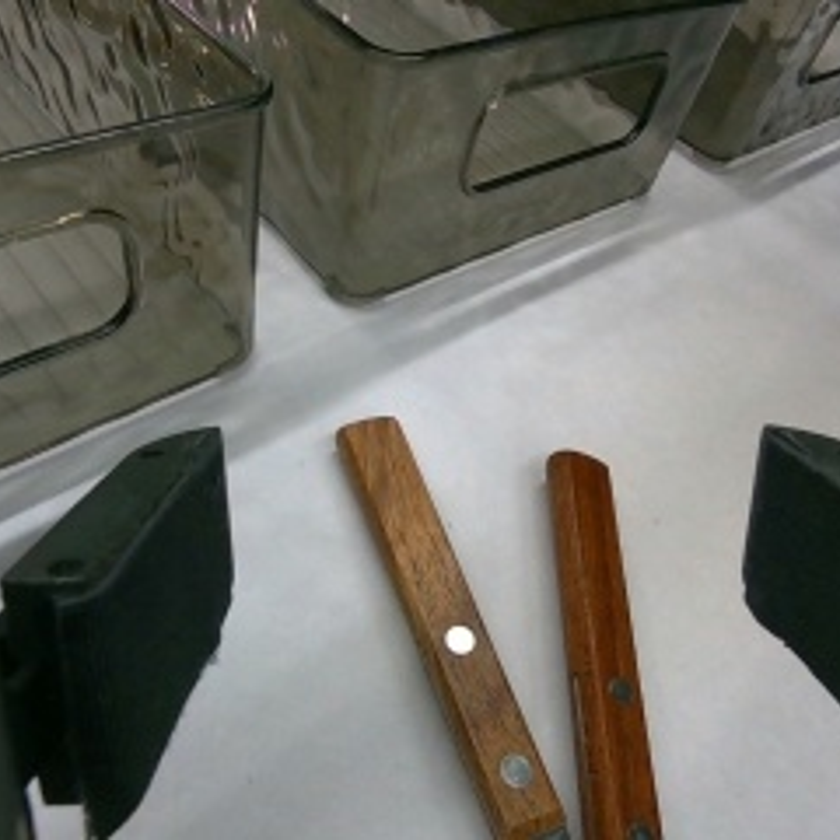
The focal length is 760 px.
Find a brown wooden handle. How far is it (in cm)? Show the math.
Location: (495, 743)
Endpoints: (416, 646), (481, 619)
Apparent size = √((481 − 416)² + (646 − 619)²) = 70 px
True size ≈ 1.4 cm
Distance = focal length × true size ÷ apparent size = 760 × 1.4 ÷ 70 = 15.2 cm
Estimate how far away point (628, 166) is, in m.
0.27
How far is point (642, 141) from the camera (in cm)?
26.0
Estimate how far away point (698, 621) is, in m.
0.18
